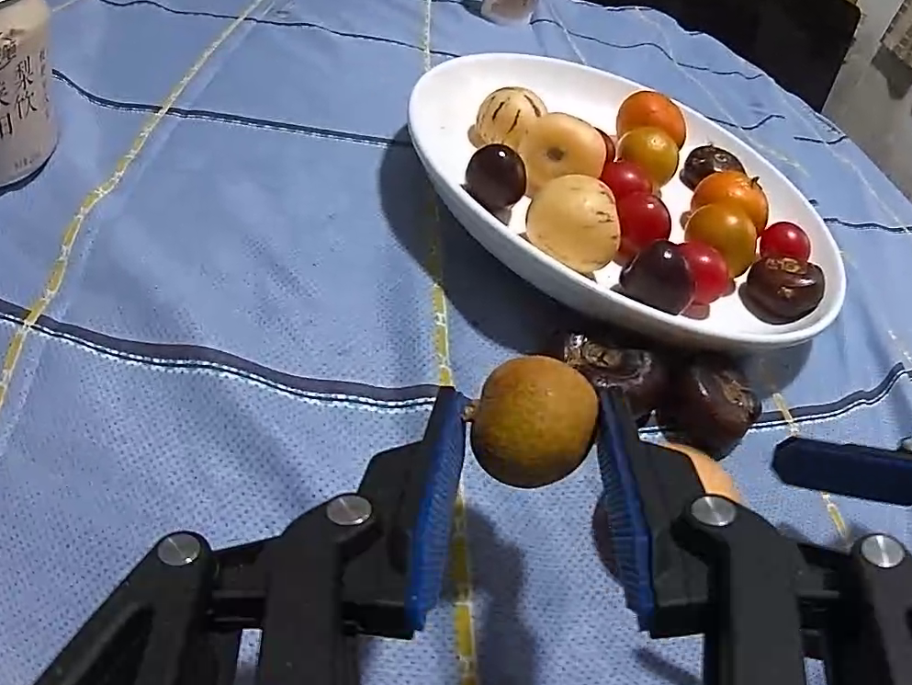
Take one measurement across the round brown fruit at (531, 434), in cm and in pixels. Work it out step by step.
Physical size ≈ 3.0 cm
Edges: (516, 487), (553, 357)
Apparent size = √((553 - 516)² + (487 - 357)²) = 135 px
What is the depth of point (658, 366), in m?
0.20
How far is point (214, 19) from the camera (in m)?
0.37
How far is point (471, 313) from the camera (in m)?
0.22
